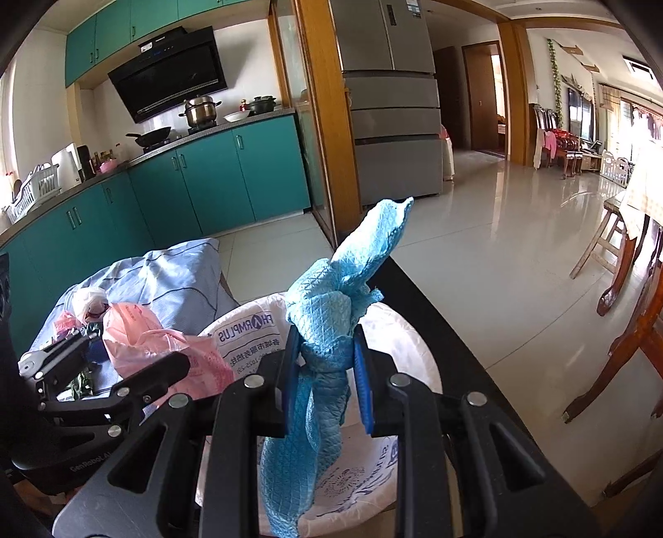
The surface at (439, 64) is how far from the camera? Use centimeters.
The camera is 305.7 centimeters from the surface at (439, 64).
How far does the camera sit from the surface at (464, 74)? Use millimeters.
The depth is 2924 millimeters.
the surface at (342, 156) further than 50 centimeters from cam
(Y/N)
Y
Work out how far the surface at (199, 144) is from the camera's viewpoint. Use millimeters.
About 1402 millimeters.
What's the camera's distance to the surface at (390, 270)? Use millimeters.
Close to 1130 millimeters.
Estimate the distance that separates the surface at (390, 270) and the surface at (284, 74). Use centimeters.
Around 173.4 centimeters.
